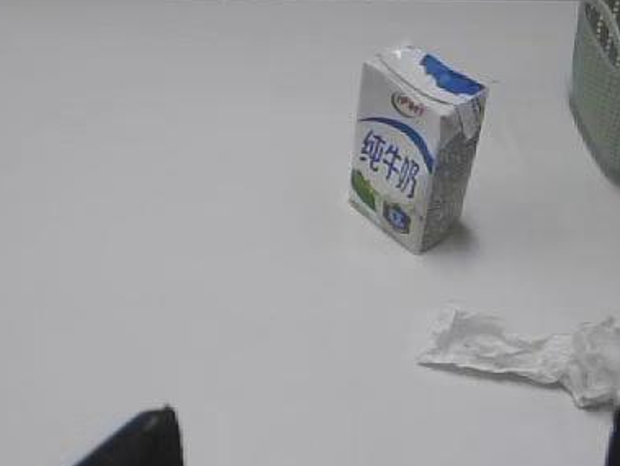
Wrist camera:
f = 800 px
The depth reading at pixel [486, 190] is 49.8 centimetres.
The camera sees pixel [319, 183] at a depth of 49.9 centimetres.
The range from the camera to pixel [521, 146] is 53.4 centimetres.
